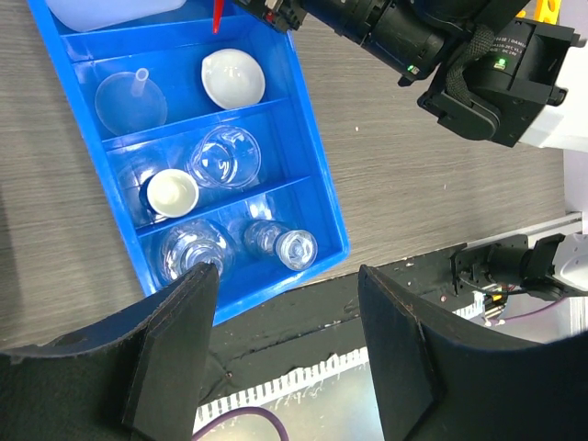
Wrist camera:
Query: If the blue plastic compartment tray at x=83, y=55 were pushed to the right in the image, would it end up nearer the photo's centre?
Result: yes
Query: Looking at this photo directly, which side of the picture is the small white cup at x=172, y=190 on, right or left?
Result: left
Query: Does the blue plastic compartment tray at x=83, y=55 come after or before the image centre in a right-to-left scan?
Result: after
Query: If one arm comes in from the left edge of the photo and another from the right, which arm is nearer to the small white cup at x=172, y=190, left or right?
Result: left
